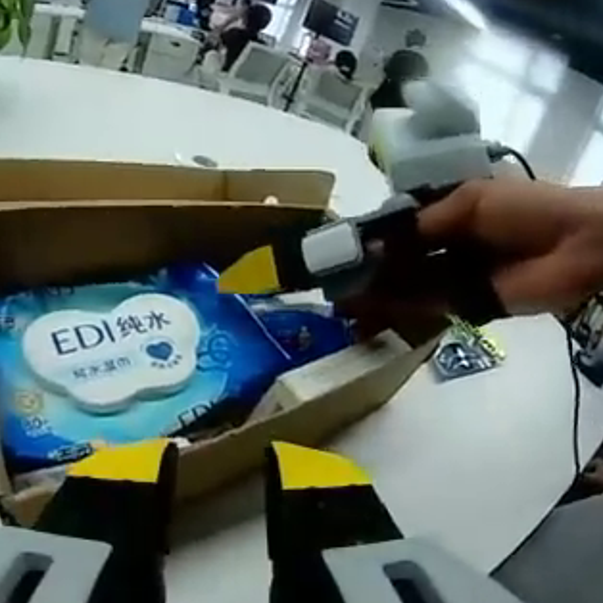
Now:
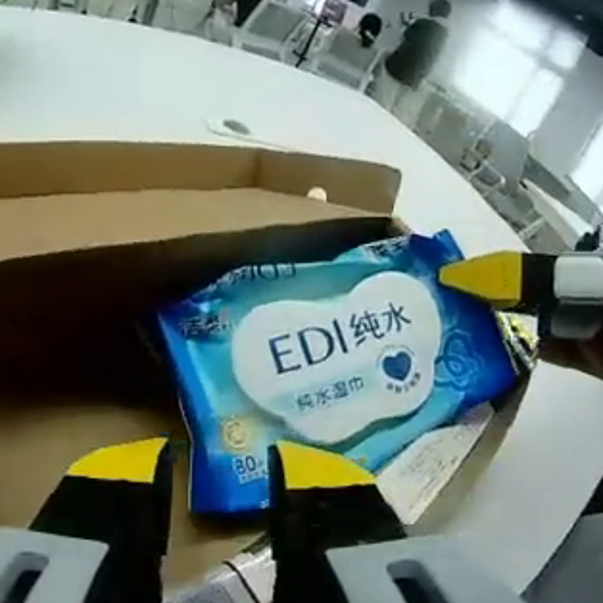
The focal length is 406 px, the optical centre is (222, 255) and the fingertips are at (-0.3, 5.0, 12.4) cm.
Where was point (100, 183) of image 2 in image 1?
[98, 193]
